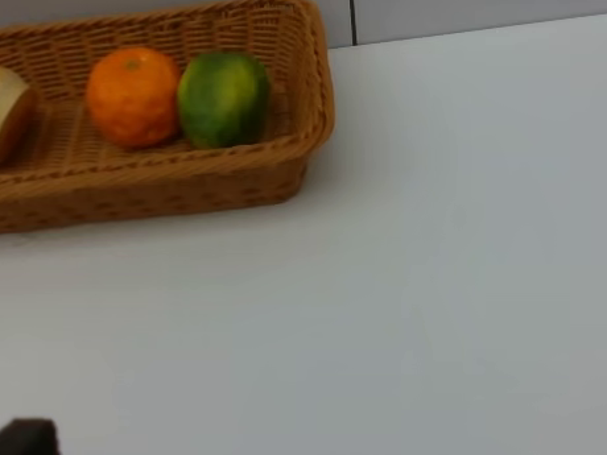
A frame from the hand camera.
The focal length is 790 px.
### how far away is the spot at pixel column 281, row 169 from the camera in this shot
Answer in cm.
52.2 cm

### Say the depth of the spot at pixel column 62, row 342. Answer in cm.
49.1 cm

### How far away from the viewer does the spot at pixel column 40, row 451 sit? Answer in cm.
11.2 cm

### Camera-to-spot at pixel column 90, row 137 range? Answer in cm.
63.4 cm

